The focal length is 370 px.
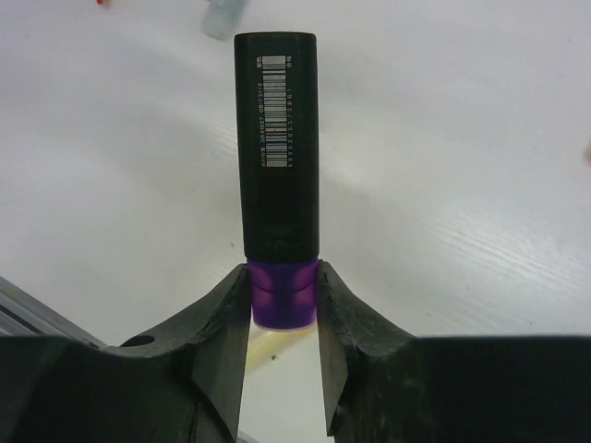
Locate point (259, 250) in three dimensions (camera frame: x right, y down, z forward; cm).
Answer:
(-1.3, 0.9, 12.8)

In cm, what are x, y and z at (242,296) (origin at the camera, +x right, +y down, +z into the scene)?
(-1.7, 2.2, 11.3)

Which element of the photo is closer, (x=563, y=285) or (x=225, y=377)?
(x=225, y=377)

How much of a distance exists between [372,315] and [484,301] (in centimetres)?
20.8

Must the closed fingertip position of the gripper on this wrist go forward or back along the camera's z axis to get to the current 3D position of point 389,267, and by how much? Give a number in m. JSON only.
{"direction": "forward", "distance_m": 0.125}

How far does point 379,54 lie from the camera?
28.1cm

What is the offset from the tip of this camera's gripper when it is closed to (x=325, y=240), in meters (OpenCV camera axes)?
(0.027, -0.007, 0.136)

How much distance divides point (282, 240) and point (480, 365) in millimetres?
97

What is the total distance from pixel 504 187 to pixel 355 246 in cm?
11.4

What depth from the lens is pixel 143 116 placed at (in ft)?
1.056

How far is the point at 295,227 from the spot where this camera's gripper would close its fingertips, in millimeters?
30

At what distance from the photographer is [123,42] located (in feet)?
1.078

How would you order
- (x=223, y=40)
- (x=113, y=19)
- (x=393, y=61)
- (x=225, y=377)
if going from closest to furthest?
1. (x=225, y=377)
2. (x=393, y=61)
3. (x=223, y=40)
4. (x=113, y=19)

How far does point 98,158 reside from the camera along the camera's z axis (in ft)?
1.081

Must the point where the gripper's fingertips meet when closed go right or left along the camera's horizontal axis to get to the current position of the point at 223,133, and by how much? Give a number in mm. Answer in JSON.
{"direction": "left", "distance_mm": 57}

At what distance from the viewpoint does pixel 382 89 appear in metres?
0.280

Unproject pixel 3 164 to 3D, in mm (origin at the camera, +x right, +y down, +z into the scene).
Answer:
(-286, -58, 351)

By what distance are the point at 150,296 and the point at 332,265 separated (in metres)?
0.160

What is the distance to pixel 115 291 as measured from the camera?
32.1cm

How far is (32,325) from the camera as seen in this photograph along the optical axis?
330 millimetres

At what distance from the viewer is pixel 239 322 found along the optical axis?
0.105 metres

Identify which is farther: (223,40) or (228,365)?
(223,40)

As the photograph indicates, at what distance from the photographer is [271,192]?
0.396 feet

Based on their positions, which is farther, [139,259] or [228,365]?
[139,259]

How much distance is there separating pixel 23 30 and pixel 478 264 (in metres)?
0.462

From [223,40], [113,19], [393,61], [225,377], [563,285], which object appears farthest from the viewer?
[113,19]

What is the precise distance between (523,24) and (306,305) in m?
0.265
